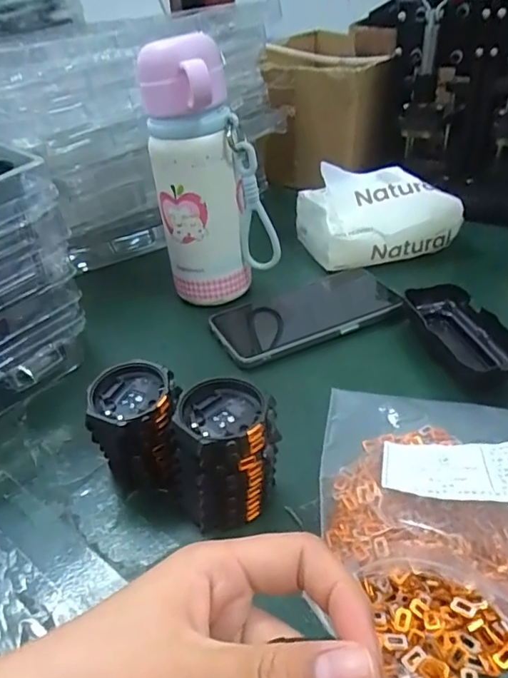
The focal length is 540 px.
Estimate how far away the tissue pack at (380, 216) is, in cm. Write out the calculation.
Opposite edges: (295, 209), (463, 222)
Real size ≈ 17.2 cm
Size in the image = sqrt((463 - 295)^2 + (222 - 209)^2) = 169 px
Distance from the camera = focal length * real size / size in the image = 540 * 17.2 / 169 = 55.0 cm
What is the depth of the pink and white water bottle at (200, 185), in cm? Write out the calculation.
Opposite edges: (171, 38), (236, 299)
Real size ≈ 22.7 cm
Size in the image = sqrt((236 - 171)^2 + (299 - 38)^2) = 269 px
Distance from the camera = focal length * real size / size in the image = 540 * 22.7 / 269 = 45.6 cm
